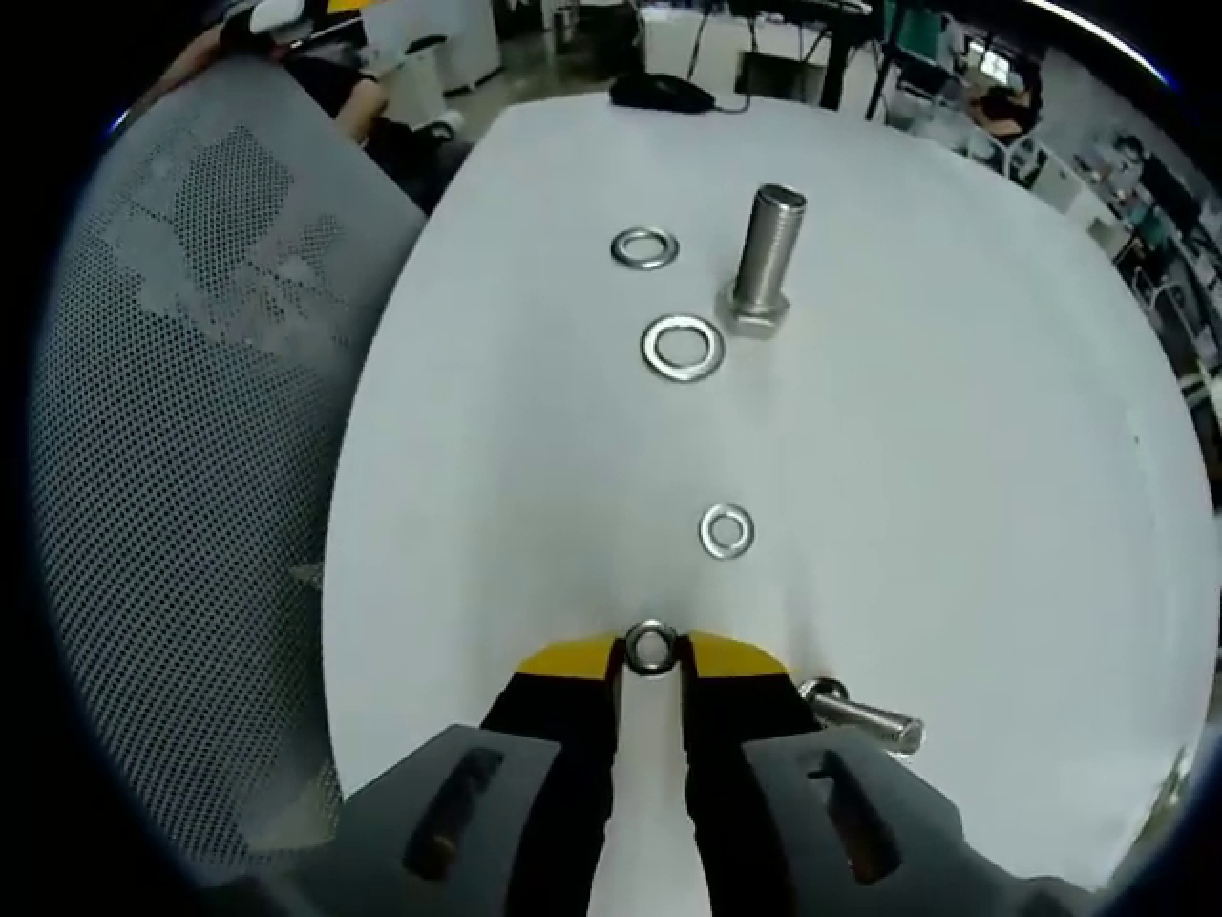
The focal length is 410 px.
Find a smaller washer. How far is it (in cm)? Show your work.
Location: (722, 511)
Edges: (699, 532), (753, 532)
Size in pixels = 753 - 699 = 54 px
Physical size ~ 1.9 cm
Depth = focal length * physical size / size in pixels = 410 * 1.9 / 54 = 14.4 cm
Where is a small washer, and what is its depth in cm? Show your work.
Location: (673, 323)
Edges: (642, 348), (722, 348)
Size in pixels = 722 - 642 = 80 px
Physical size ~ 3.5 cm
Depth = focal length * physical size / size in pixels = 410 * 3.5 / 80 = 17.9 cm
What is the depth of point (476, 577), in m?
0.135
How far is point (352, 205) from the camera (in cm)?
17.5
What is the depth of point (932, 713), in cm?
10.4
